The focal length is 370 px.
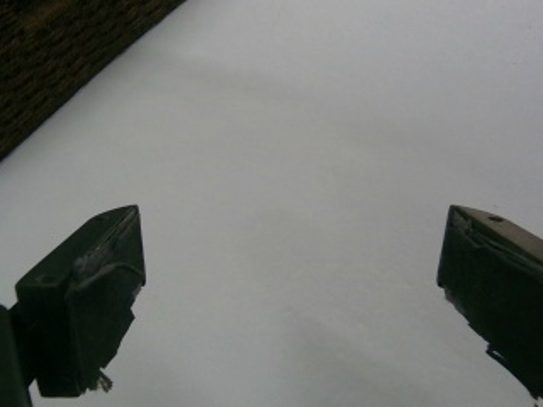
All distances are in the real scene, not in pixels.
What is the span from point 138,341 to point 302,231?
0.368ft

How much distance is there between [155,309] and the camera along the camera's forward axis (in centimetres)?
21.2

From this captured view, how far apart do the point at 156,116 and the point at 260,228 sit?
15.3 cm

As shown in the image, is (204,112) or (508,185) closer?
(508,185)

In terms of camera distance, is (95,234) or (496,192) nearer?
(95,234)

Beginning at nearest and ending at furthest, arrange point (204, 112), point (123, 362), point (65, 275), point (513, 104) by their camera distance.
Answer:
point (65, 275) → point (123, 362) → point (513, 104) → point (204, 112)

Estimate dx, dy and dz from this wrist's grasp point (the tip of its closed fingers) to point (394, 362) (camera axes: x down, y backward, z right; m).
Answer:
(0.066, -0.056, 0.051)

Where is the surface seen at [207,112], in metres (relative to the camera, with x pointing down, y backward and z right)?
(-0.073, -0.295, -0.051)

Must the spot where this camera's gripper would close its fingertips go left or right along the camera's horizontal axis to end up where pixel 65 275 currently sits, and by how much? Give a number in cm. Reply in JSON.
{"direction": "left", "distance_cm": 4.2}

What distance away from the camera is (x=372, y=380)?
16.7cm

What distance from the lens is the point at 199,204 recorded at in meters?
0.245

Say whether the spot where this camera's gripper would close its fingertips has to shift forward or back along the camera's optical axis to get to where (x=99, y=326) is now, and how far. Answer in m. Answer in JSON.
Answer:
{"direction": "back", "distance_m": 0.040}

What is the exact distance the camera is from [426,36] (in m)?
0.280

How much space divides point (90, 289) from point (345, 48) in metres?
0.282

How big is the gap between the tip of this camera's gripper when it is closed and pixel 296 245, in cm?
10.2

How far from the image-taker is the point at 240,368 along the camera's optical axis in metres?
0.183

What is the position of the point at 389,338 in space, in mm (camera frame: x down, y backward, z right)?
(63, -175, 55)

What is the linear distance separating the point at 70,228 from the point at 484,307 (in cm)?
26.6

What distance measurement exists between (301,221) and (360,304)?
59 mm

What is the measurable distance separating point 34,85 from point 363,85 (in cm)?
28.8

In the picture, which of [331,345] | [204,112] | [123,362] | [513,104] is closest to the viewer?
[331,345]

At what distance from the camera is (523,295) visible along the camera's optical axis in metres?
0.071

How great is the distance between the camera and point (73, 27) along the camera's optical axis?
1.093 feet

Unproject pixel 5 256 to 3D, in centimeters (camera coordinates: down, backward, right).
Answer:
(4.0, -26.4, -19.6)

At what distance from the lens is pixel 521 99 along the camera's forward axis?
0.750 feet

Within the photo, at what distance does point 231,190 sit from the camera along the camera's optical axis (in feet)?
0.805

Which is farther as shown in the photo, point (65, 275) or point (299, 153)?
point (299, 153)
